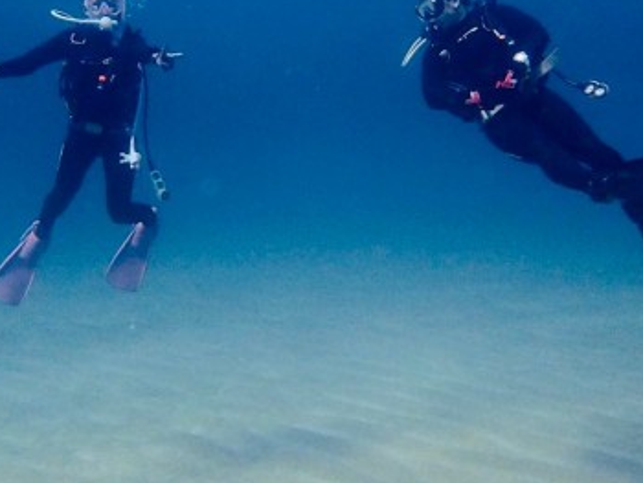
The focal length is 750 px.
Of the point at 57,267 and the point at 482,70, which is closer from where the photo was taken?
the point at 482,70

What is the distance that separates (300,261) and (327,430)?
11672 millimetres

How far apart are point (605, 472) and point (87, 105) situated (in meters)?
5.32

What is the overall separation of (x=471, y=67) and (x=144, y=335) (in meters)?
5.92

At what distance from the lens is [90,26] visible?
22.8ft

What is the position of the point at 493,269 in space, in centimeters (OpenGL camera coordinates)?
(344, -54, -1517)

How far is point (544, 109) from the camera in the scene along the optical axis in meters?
5.91

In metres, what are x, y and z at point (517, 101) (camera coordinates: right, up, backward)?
(1.51, 1.08, -5.75)

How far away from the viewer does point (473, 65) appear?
597 centimetres

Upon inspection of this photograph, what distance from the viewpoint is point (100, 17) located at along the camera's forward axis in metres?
7.15

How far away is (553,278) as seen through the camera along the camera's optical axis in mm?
13804

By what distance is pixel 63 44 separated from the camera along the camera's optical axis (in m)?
6.96

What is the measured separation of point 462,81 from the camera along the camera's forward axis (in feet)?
19.6

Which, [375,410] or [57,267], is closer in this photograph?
[375,410]

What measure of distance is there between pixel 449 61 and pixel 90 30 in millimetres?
3384

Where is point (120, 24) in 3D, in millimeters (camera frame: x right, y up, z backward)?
(-1934, 2082, -7092)

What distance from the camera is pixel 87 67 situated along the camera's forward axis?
22.6 ft

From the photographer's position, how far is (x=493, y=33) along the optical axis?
19.3 ft

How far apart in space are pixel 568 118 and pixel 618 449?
2.46m

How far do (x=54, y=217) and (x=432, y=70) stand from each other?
4.01m
